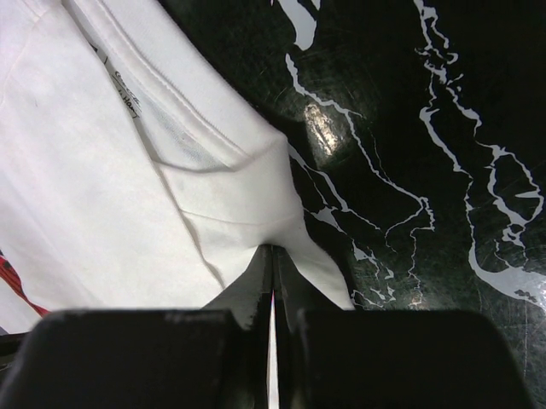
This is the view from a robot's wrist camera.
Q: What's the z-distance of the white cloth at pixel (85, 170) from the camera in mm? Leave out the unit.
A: 178
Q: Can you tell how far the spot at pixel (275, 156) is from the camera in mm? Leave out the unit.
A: 121
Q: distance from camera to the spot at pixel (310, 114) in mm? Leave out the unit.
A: 110
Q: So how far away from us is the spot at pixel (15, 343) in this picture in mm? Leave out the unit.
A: 273
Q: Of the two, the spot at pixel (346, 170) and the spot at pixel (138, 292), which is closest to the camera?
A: spot at pixel (346, 170)
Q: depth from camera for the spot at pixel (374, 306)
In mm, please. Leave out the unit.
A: 144
